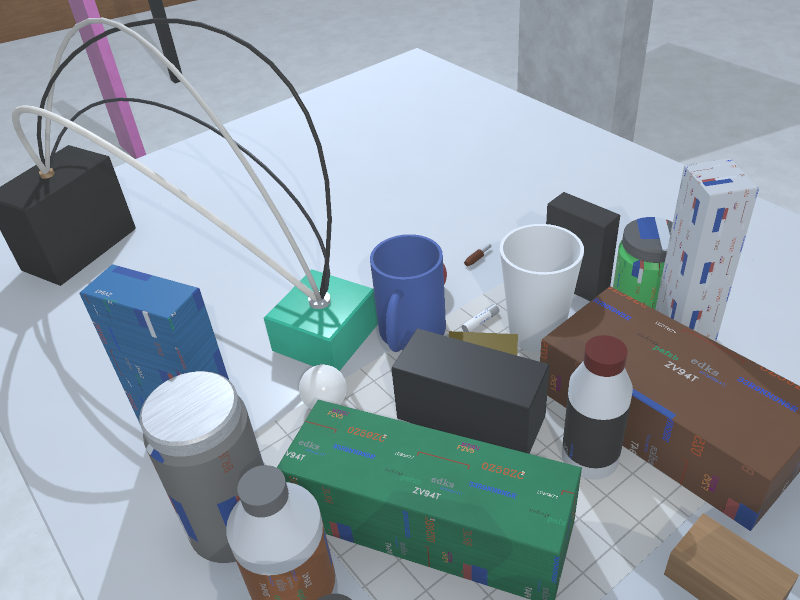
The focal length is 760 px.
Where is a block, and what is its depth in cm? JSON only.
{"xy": [726, 566], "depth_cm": 51.8}
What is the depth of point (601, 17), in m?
1.794
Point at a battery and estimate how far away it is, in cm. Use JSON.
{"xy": [480, 318], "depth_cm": 75.3}
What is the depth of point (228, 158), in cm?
105.1
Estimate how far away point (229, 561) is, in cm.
57.4
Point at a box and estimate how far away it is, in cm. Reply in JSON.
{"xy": [691, 405], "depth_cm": 58.1}
